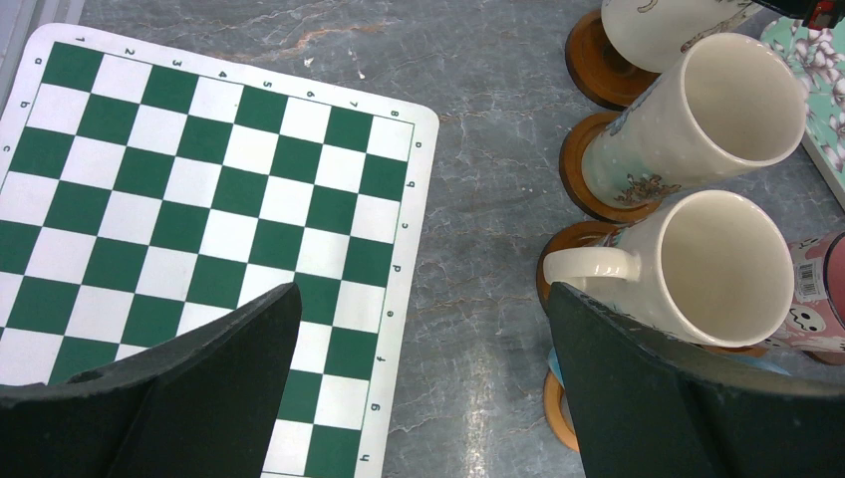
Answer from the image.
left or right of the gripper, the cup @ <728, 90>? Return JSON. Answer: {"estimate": "right"}
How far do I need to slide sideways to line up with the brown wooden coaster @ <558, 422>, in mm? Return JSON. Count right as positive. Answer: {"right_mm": 108}
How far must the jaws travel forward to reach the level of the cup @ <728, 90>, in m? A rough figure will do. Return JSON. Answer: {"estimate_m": 0.19}
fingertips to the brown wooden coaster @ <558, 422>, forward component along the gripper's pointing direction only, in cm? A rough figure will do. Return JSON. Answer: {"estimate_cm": 3}
